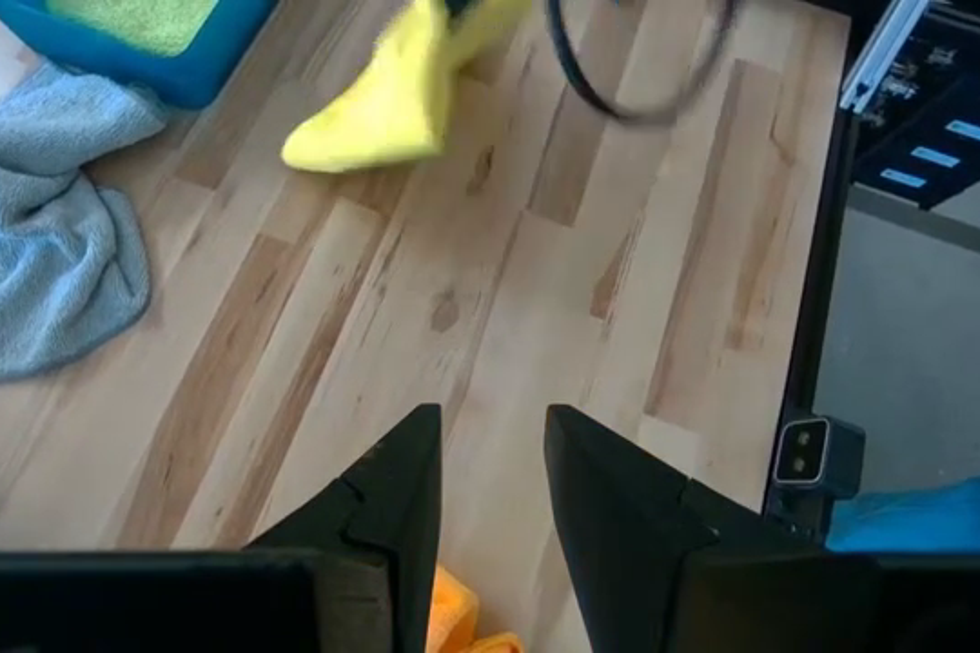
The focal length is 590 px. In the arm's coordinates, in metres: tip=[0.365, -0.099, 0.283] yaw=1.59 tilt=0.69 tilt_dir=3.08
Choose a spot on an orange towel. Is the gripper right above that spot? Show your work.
Orange towel: pixel (454, 599)
Going straight down, the gripper lands at: (437, 509)
Gap right in the picture ~ 0.007 m
Gap up in the picture ~ -0.049 m
Picture right, in the arm's axes = (cos(yaw), sin(yaw)) = (cos(1.59), sin(1.59)) = (-0.019, 1.000)
Picture up, in the arm's axes = (-sin(yaw), cos(yaw)) = (-1.000, -0.019)
Move = gap right * picture right + gap up * picture up = 0.007 * (-0.019, 1.000) + (-0.049) * (-1.000, -0.019) = (0.049, 0.008) m
New position = tip + move = (0.365, -0.099) + (0.049, 0.008) = (0.414, -0.091) m
Length of the move = sqrt(0.049**2 + 0.008**2) = 0.050 m
Lined up (within 0.02 m)? 0.050 >= 0.02, so no
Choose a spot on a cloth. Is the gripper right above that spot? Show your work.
Cloth: pixel (15, 278)
Going straight down, the gripper lands at: (437, 509)
Gap right in the picture ~ -0.292 m
Gap up in the picture ~ 0.148 m
Picture right, in the arm's axes = (cos(yaw), sin(yaw)) = (cos(1.59), sin(1.59)) = (-0.019, 1.000)
Picture up, in the arm's axes = (-sin(yaw), cos(yaw)) = (-1.000, -0.019)
Move = gap right * picture right + gap up * picture up = -0.292 * (-0.019, 1.000) + 0.148 * (-1.000, -0.019) = (-0.142, -0.295) m
New position = tip + move = (0.365, -0.099) + (-0.142, -0.295) = (0.223, -0.394) m
Length of the move = sqrt((-0.142)**2 + (-0.295)**2) = 0.327 m
Lined up (within 0.02 m)? 0.327 >= 0.02, so no
